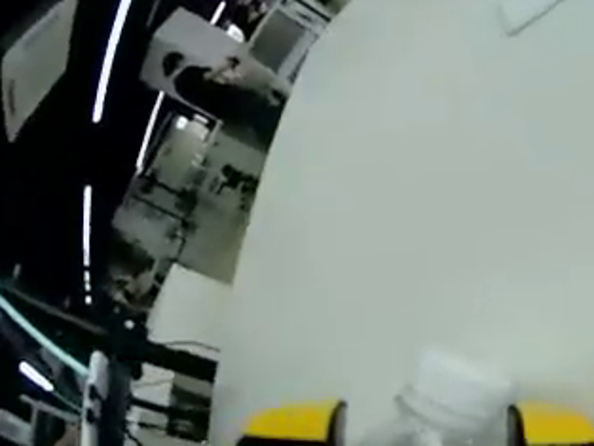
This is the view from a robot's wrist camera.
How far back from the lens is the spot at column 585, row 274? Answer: 0.11 m
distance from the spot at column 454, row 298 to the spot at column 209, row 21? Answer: 6.39 m
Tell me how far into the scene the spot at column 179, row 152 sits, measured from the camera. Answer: 5.51 m
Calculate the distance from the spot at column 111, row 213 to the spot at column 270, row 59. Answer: 3.91 m
